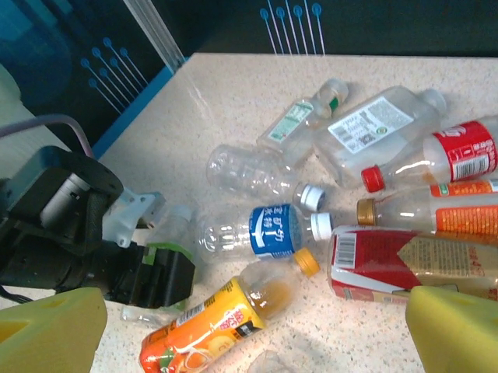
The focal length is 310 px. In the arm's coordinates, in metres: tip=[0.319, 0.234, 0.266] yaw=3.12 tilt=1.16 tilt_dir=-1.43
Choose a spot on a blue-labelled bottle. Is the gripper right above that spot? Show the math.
Blue-labelled bottle: at (244, 233)
Going straight down, the gripper lands: below the picture
Gap right in the picture ~ -0.080 m
Gap up in the picture ~ 0.145 m
Picture right, in the arm's axes = (cos(yaw), sin(yaw)) = (cos(3.12), sin(3.12)) = (-1.000, 0.022)
Picture up, in the arm's axes = (-sin(yaw), cos(yaw)) = (-0.022, -1.000)
Move = gap right * picture right + gap up * picture up = -0.080 * (-1.000, 0.022) + 0.145 * (-0.022, -1.000) = (0.077, -0.147) m
Target = tip + move = (0.319, 0.234) + (0.077, -0.147) = (0.396, 0.087) m
Distance to move = sqrt(0.077**2 + (-0.147)**2) = 0.166 m
Lined up (within 0.02 m)? 0.166 >= 0.02, so no
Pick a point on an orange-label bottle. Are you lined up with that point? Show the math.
Orange-label bottle: at (182, 347)
Going straight down, the gripper lands: below the picture
Gap right in the picture ~ -0.144 m
Gap up in the picture ~ 0.031 m
Picture right, in the arm's axes = (cos(yaw), sin(yaw)) = (cos(3.12), sin(3.12)) = (-1.000, 0.022)
Picture up, in the arm's axes = (-sin(yaw), cos(yaw)) = (-0.022, -1.000)
Move = gap right * picture right + gap up * picture up = -0.144 * (-1.000, 0.022) + 0.031 * (-0.022, -1.000) = (0.143, -0.034) m
Target = tip + move = (0.319, 0.234) + (0.143, -0.034) = (0.462, 0.200) m
Distance to move = sqrt(0.143**2 + (-0.034)**2) = 0.147 m
Lined up (within 0.02 m)? 0.147 >= 0.02, so no
